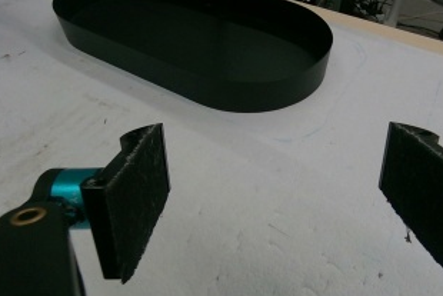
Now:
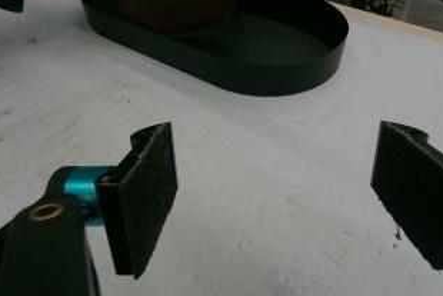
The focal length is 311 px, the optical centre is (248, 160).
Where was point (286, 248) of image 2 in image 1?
[267, 281]
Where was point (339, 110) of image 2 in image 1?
[324, 126]
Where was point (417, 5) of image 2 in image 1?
[407, 2]
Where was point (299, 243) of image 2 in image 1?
[280, 275]
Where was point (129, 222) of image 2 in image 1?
on the gripper
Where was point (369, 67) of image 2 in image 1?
[355, 78]
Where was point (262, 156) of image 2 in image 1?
[243, 179]
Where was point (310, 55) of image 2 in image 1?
[295, 66]
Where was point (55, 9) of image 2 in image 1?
[29, 21]
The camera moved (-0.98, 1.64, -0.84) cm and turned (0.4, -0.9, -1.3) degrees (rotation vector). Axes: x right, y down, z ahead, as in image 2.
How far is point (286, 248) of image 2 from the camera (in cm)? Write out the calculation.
Match in image 1: (267, 281)
Lens distortion: small
With the camera's turn undone = (267, 281) rotated by (-0.4, 0.9, 1.3) degrees = (269, 284)
Shift in y = 284 - 248 = 36 px
Pixels from centre = 284 - 160 = 124 px
Depth = (focal length * move down - pixels from centre * move ahead) / shift = (311 * 1.64 - 124 * (-0.84)) / 36 = (510.04 - (-104.16)) / 36 = 614.2 / 36 = 17.1 cm
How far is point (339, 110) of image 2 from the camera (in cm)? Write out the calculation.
Match in image 1: (324, 126)
Lens distortion: small
With the camera's turn undone = (324, 126) rotated by (-0.4, 0.9, 1.3) degrees = (330, 130)
Shift in y = 130 - 110 = 20 px
Pixels from centre = 130 - 160 = -30 px
Depth = (focal length * move down - pixels from centre * move ahead) / shift = (311 * 1.64 - (-30) * (-0.84)) / 20 = (510.04 - 25.2) / 20 = 484.84 / 20 = 24.2 cm
